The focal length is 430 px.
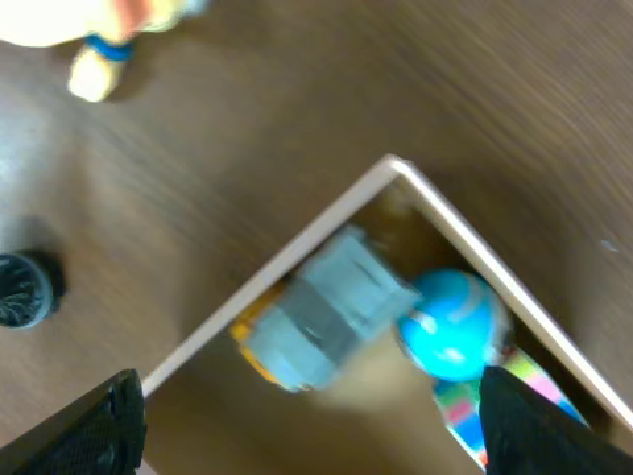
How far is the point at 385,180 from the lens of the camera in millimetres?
262

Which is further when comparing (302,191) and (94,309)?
(94,309)

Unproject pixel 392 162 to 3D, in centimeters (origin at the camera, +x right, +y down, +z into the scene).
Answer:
(4.5, -4.5, 25.9)

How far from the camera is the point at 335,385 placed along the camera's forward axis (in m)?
0.283

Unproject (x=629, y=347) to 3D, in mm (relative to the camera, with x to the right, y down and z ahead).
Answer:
(190, 67, 265)

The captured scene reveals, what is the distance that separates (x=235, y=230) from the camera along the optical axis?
0.908 feet

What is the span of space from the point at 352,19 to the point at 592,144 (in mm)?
158

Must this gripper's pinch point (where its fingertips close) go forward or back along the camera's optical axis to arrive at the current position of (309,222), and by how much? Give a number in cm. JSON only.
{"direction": "forward", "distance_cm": 17.7}

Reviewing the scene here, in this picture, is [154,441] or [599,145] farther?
[154,441]

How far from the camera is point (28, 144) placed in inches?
11.06

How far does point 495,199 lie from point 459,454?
0.547ft

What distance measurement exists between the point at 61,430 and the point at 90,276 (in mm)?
253

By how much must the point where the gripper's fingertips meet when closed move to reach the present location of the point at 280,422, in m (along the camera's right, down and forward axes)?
(-0.021, 0.092, 0.195)

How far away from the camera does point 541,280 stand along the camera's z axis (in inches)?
10.41

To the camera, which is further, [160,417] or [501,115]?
[160,417]

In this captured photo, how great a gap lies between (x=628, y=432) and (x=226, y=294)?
0.879 ft

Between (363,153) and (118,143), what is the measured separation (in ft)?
0.525

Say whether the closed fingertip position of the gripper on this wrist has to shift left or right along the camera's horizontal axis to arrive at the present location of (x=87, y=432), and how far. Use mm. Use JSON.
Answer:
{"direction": "left", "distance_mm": 35}

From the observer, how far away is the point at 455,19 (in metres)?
0.250

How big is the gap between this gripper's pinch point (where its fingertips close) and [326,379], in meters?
0.113

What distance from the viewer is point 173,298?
28.7cm

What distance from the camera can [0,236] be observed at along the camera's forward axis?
291 mm

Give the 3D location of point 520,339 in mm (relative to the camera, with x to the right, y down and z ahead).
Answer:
(127, 64, 270)

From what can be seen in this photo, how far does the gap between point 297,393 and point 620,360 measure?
0.663ft

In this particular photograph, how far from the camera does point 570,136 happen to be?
25.2 cm
